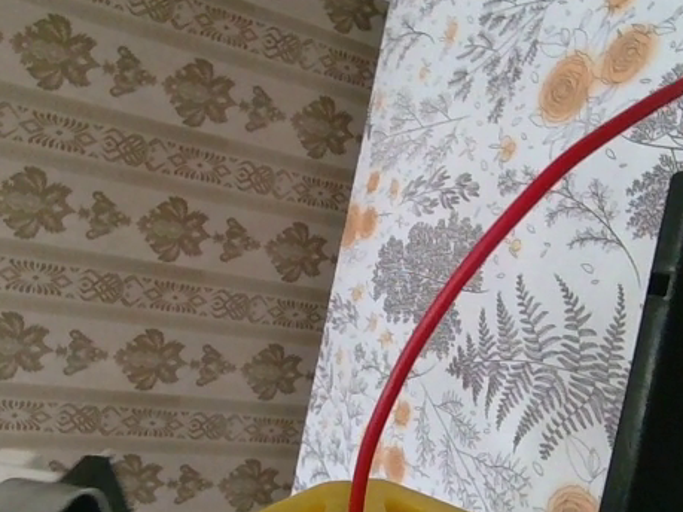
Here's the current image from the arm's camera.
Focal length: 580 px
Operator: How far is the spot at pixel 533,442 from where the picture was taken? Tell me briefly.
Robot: The spot at pixel 533,442 sits about 31.1 centimetres away.
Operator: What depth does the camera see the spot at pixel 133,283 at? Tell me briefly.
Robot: The depth is 59.8 centimetres.
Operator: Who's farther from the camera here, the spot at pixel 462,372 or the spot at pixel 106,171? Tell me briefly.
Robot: The spot at pixel 106,171 is the farther one.
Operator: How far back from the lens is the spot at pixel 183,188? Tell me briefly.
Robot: The depth is 60.7 centimetres.
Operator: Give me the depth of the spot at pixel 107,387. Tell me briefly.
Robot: 60.0 centimetres.
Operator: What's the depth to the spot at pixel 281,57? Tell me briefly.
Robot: It's 62.9 centimetres away.
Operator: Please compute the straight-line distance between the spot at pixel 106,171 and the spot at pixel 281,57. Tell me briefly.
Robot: The distance is about 21.8 centimetres.
